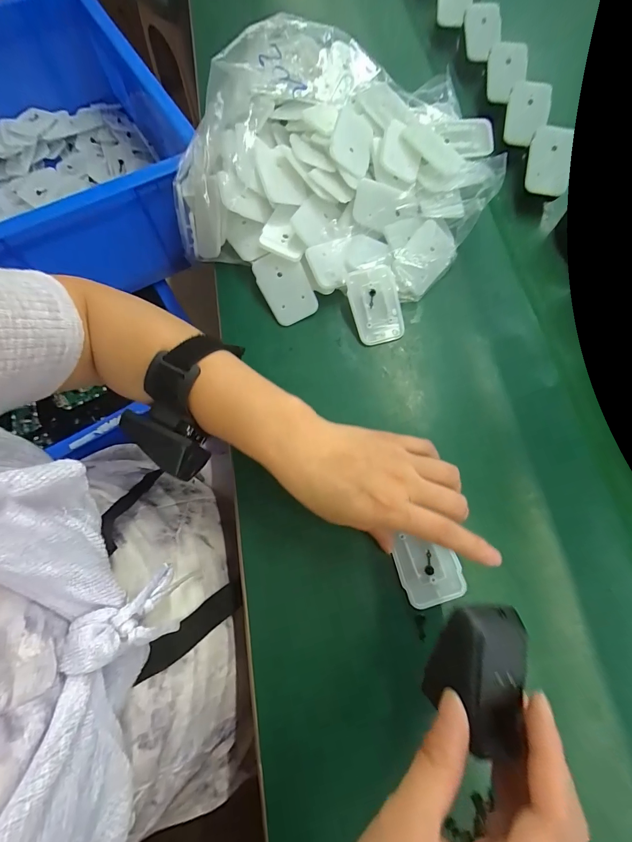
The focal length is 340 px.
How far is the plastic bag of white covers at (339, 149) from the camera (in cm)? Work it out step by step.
Opposite edges: (210, 64), (499, 191)
Actual span: about 31.3 cm
Span in pixels = sqrt((499 - 210)^2 + (191 - 64)^2) = 316 px
Distance from the camera = focal length * actual span / span in pixels = 340 * 31.3 / 316 = 33.7 cm
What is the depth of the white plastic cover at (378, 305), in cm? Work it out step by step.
Opposite edges: (367, 266), (384, 343)
Actual span: about 7.2 cm
Span in pixels = sqrt((384 - 367)^2 + (343 - 266)^2) = 79 px
Distance from the camera = focal length * actual span / span in pixels = 340 * 7.2 / 79 = 31.0 cm
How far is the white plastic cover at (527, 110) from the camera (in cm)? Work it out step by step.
Opposite edges: (532, 81), (522, 147)
Actual span: about 7.1 cm
Span in pixels = sqrt((532 - 522)^2 + (147 - 81)^2) = 67 px
Distance from the camera = focal length * actual span / span in pixels = 340 * 7.1 / 67 = 36.0 cm
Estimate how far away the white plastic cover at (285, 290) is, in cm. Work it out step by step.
Opposite edges: (268, 254), (301, 320)
Actual span: about 7.0 cm
Span in pixels = sqrt((301 - 268)^2 + (320 - 254)^2) = 74 px
Distance from the camera = focal length * actual span / span in pixels = 340 * 7.0 / 74 = 32.2 cm
